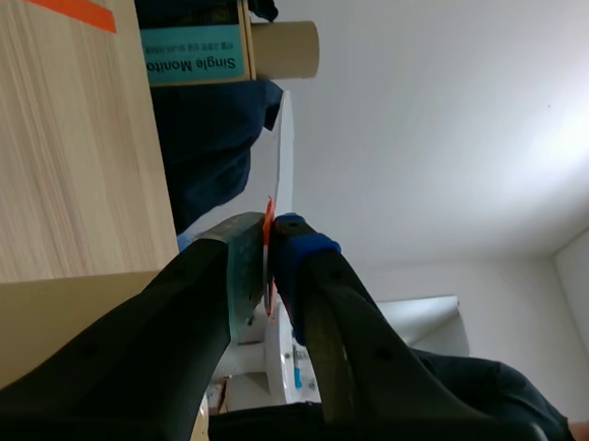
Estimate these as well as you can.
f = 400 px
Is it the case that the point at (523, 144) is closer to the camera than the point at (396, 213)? yep
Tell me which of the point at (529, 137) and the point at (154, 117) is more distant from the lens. As for the point at (529, 137) and the point at (154, 117), the farther away is the point at (529, 137).
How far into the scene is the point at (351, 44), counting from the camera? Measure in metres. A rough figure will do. Along the camera's viewing axis, the point at (351, 44) is 1.1 m out.
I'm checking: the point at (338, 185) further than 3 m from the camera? nope
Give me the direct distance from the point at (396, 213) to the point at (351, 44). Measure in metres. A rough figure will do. The real-world distance between the point at (396, 213) and the point at (351, 44) is approximately 1.0 m.
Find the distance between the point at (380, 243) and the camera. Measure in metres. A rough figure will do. From the lens, the point at (380, 243) is about 2.2 m away.
